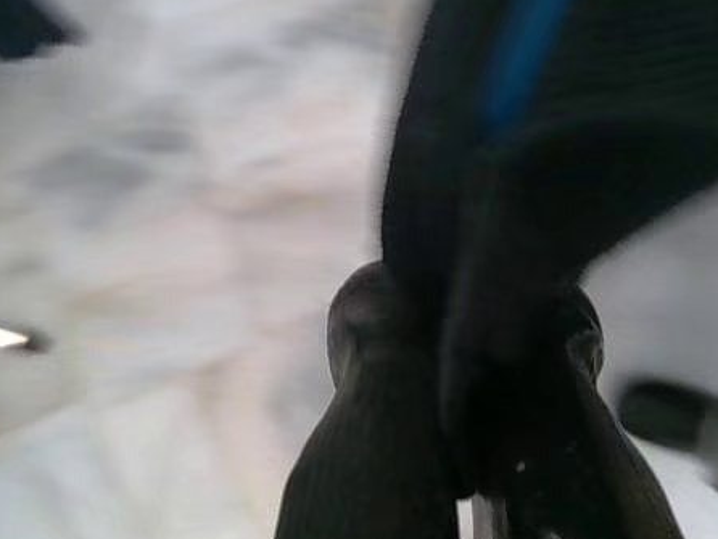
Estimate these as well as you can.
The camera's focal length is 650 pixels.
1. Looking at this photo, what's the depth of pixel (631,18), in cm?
8.2 cm
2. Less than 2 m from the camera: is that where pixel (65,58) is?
yes
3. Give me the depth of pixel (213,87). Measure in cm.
84.8 cm
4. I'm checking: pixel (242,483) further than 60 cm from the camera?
yes
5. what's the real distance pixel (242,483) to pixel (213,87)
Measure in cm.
49.7 cm
